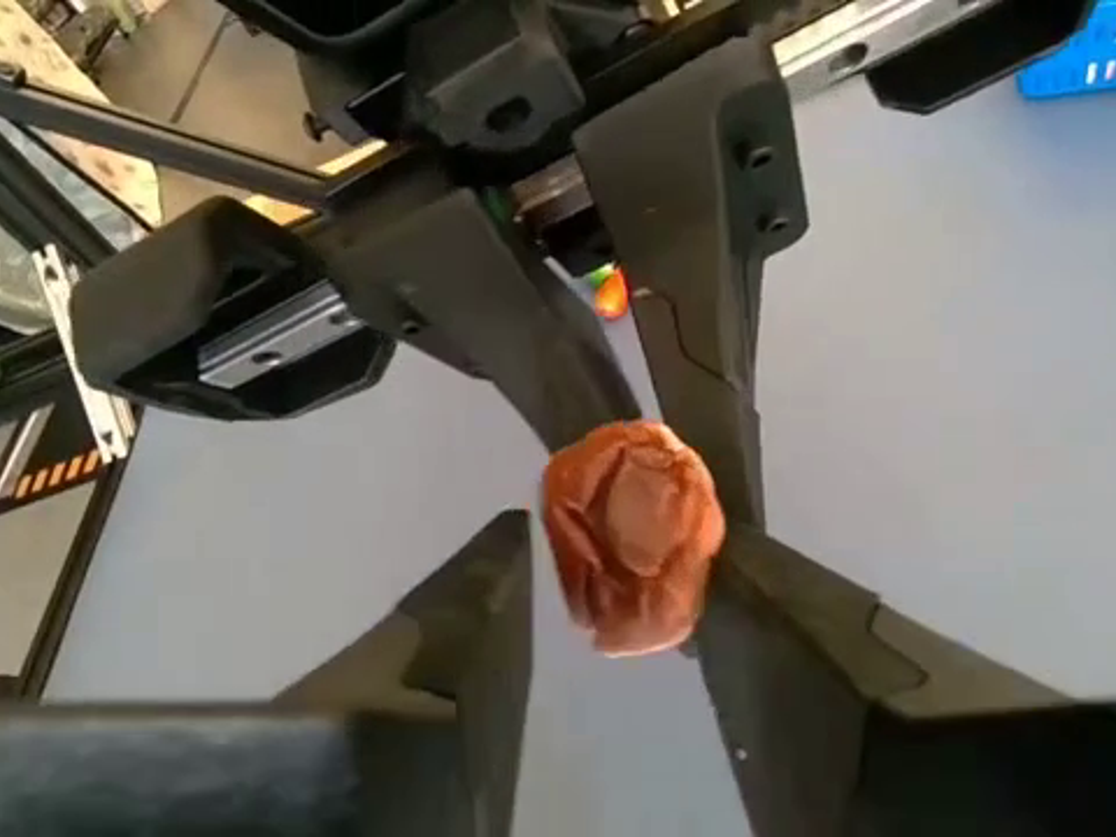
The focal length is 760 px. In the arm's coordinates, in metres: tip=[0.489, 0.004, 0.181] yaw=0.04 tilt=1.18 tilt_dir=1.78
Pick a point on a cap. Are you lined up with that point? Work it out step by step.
Cap: pixel (633, 533)
Going straight down, the gripper lands at: (603, 546)
Error right in the image ≈ 0.008 m
Error up in the image ≈ -0.009 m
Image right, in the arm's axes = (cos(yaw), sin(yaw)) = (cos(0.04), sin(0.04)) = (0.999, 0.040)
Image up, in the arm's axes = (-sin(yaw), cos(yaw)) = (-0.040, 0.999)
Move = error right · image right + error up · image up = 0.008 · (0.999, 0.040) + (-0.009) · (-0.040, 0.999) = (0.008, -0.009) m
Target = tip + move = (0.489, 0.004) + (0.008, -0.009) = (0.497, -0.005) m
Length of the move = √(0.008² + (-0.009)²) = 0.012 m
Lined up (within 0.02 m)? 0.012 < 0.02, so yes
